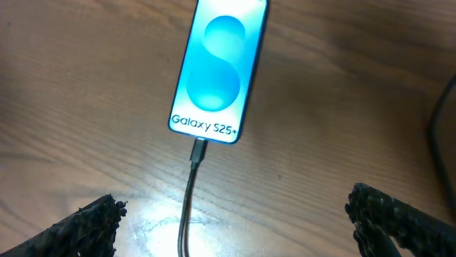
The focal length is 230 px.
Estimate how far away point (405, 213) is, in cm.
6.9
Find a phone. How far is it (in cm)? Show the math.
Pixel: (229, 25)
Opposite edges: (184, 57), (254, 73)
Size in the image = √((254 - 184)² + (73 - 57)²) = 72 px
Real size ≈ 7.5 cm
Distance from the camera = focal length × real size / size in the image = 230 × 7.5 / 72 = 24.0 cm
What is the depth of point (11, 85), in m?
0.27
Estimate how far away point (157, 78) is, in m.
0.25
